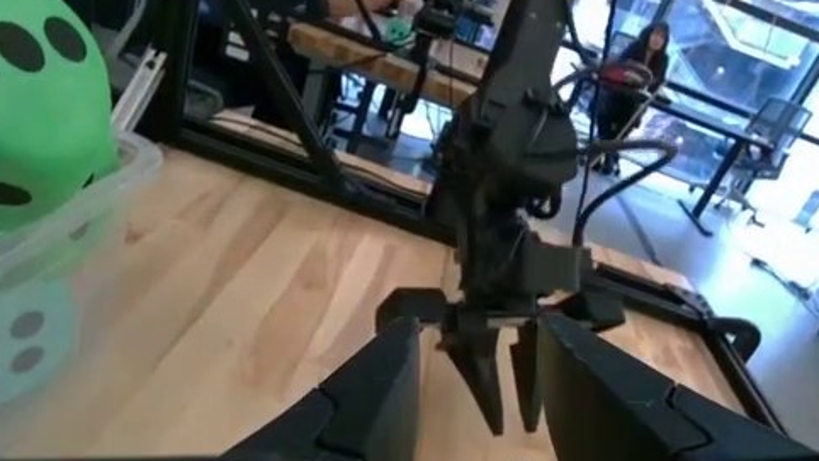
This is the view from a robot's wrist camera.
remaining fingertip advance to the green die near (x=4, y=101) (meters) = 0.08
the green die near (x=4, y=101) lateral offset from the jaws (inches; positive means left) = +6
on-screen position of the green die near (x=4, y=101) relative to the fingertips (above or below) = above
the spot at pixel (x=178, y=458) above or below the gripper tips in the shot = below
